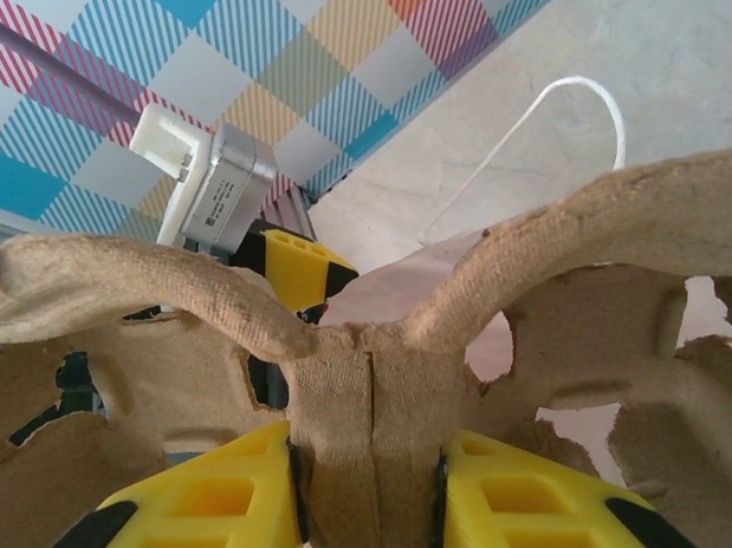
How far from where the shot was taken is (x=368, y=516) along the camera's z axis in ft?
0.247

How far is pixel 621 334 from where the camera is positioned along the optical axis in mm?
101

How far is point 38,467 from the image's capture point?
11.0 centimetres

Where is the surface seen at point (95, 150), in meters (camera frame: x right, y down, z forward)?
(-0.328, -0.149, 0.555)

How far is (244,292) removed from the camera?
70mm

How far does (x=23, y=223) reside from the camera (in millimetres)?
600

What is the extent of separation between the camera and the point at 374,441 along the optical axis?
0.073 m

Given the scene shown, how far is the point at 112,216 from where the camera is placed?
2.093 feet

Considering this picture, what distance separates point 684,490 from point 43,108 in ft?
2.039

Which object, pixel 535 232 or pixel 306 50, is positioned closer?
pixel 535 232

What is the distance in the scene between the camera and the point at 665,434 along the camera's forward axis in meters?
0.103

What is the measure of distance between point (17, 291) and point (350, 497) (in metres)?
0.063

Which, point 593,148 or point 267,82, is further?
point 267,82

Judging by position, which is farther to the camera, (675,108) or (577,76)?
(577,76)

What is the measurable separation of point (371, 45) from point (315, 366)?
58.4 cm

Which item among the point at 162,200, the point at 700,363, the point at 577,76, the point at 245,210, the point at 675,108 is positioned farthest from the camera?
the point at 162,200

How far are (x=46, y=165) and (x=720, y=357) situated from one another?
65.9cm

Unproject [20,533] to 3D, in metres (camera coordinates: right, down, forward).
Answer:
(-0.081, 0.061, 0.107)

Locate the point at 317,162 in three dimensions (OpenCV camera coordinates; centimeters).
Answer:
(-7.3, -16.7, 69.4)

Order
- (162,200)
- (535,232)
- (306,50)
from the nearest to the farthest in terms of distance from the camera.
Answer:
(535,232) → (306,50) → (162,200)

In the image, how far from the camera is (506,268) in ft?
0.219

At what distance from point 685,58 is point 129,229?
2.264ft

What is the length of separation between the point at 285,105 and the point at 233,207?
1.512 ft
